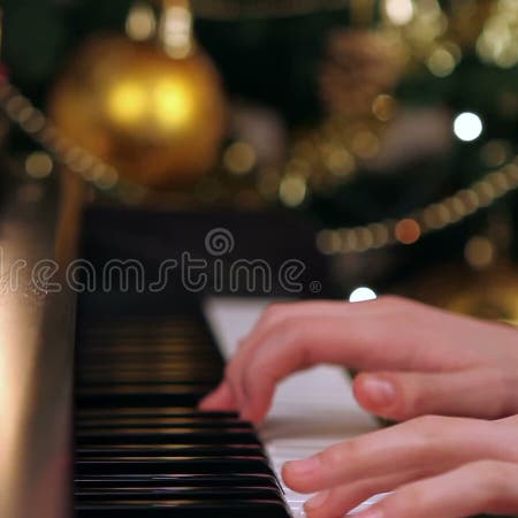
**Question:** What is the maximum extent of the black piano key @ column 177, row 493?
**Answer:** 88 millimeters

